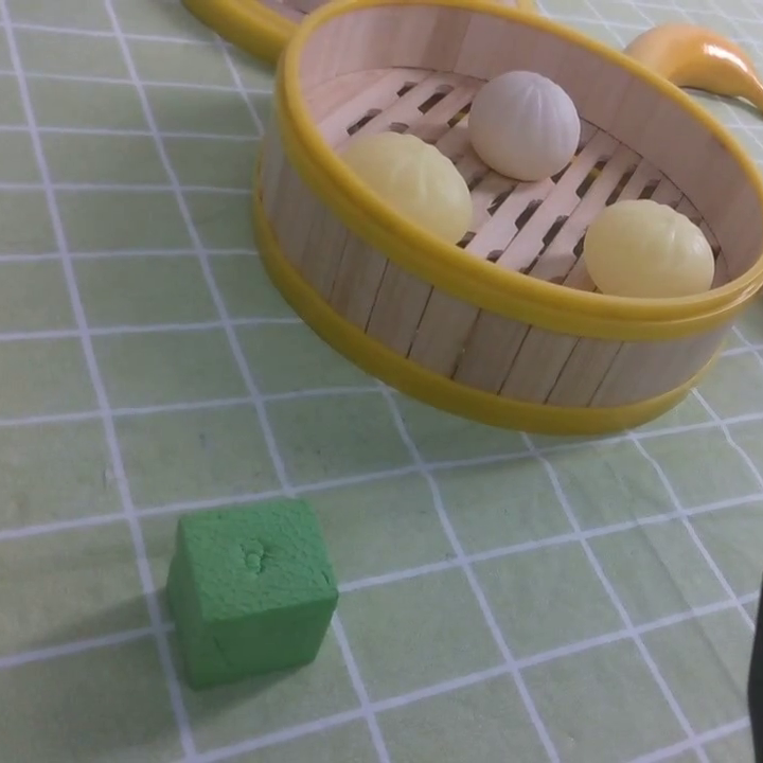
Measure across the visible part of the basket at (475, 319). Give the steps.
Actual size ≈ 18.7 cm
Edge pixels: (273, 115), (730, 320)
Apparent size = sqrt((730 - 273)^2 + (320 - 115)^2) = 501 px
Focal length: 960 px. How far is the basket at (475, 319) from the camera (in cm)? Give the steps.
Distance from the camera = focal length * actual size / apparent size = 960 * 18.7 / 501 = 35.8 cm
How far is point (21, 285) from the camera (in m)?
0.331
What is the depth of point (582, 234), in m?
0.423
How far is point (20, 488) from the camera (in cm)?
27.9
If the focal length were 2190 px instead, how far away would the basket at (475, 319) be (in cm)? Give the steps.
Distance from the camera = focal length * actual size / apparent size = 2190 * 18.7 / 501 = 81.7 cm
